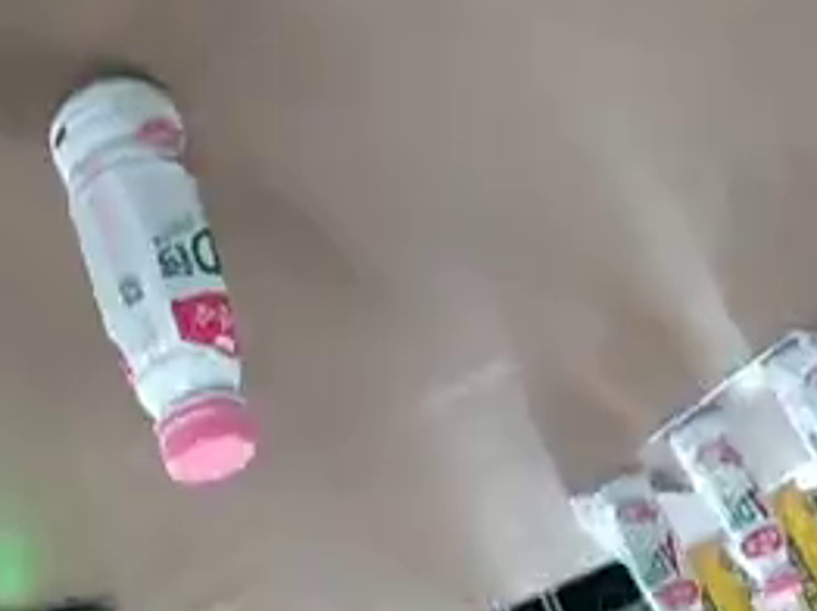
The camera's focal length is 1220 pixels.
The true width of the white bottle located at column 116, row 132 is 5.7 centimetres.
